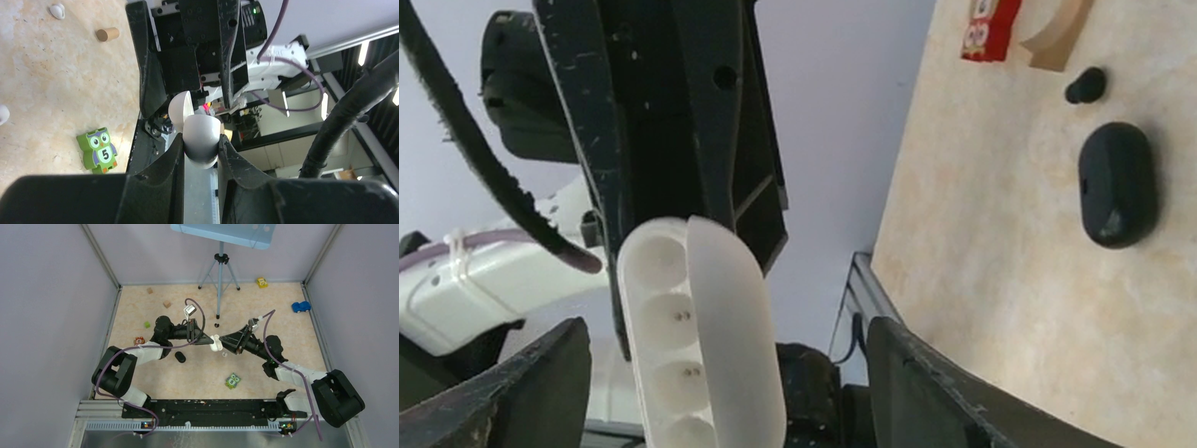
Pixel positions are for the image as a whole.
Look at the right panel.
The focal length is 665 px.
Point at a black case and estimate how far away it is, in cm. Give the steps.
Position in the image: (1119, 184)
Edge pixels: (1114, 122), (1123, 246)
Span in pixels = √((1123 - 1114)² + (246 - 122)²) = 124 px
Real span ≈ 6.4 cm
Depth = focal length · real span / span in pixels = 665 · 6.4 / 124 = 34.3 cm
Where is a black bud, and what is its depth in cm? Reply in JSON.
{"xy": [1086, 84], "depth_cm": 37.9}
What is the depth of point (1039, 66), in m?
0.42
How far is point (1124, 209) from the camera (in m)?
0.32
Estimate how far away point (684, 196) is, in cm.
23.6
